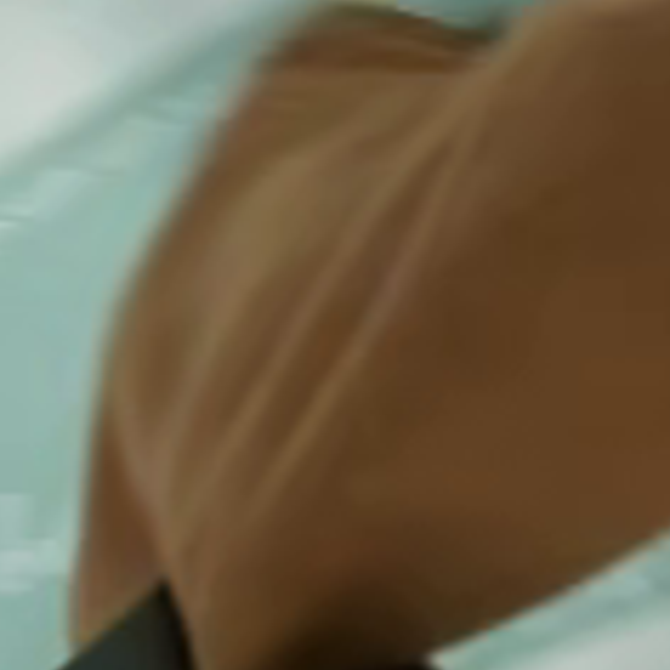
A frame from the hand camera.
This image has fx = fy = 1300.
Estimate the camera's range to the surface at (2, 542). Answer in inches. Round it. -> 19 inches
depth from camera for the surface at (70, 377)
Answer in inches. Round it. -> 19 inches
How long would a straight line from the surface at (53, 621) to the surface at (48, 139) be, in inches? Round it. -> 7 inches
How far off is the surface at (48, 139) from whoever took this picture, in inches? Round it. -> 18 inches
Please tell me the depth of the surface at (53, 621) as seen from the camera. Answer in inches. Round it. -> 19 inches
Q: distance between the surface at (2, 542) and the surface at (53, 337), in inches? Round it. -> 3 inches
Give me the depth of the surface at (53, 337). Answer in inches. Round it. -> 19 inches
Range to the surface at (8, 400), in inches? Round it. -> 19 inches
